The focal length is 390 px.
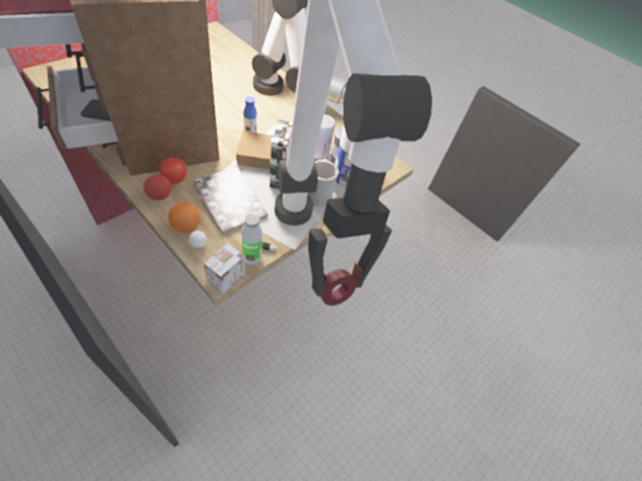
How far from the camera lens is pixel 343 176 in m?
1.035

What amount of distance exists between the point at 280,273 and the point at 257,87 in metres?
0.853

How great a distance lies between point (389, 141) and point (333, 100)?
834 millimetres

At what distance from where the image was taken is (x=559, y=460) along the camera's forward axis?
1508 millimetres

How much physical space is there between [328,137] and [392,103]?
687 mm

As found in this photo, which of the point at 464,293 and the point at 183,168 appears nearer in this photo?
the point at 183,168

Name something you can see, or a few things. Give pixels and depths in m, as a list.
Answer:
- box (279, 149): 0.966 m
- mug (324, 184): 0.994 m
- bottle (252, 239): 0.844 m

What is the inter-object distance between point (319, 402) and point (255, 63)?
1252 millimetres

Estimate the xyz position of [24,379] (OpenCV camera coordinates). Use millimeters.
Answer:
(-1084, 508, 1419)

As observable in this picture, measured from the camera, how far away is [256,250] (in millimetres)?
879

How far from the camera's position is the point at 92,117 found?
0.995 m

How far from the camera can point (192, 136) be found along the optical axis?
3.329 feet

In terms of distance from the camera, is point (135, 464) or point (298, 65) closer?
point (298, 65)

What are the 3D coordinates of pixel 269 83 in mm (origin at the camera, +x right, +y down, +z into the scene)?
(-175, -533, 1317)

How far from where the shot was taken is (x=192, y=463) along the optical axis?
4.382 ft

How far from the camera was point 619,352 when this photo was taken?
72.36 inches

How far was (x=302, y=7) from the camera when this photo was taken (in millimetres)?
1104

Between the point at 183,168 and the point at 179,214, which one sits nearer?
the point at 179,214
